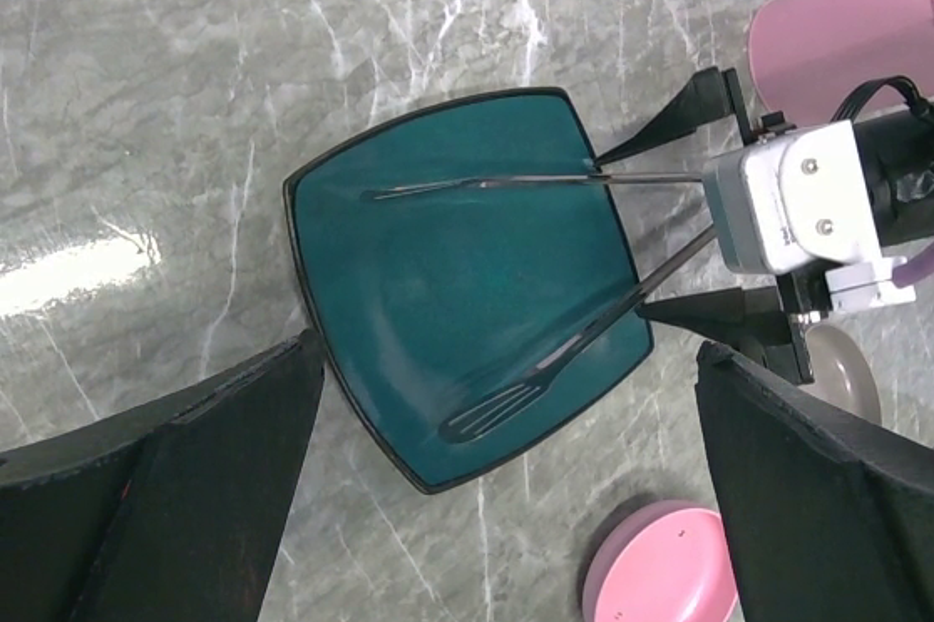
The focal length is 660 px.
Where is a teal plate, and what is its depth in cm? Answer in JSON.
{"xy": [441, 293], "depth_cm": 33.9}
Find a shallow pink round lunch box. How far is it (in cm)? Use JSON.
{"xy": [660, 586], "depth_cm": 42.0}
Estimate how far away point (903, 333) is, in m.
0.589
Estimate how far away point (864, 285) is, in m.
0.211
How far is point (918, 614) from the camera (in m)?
0.065
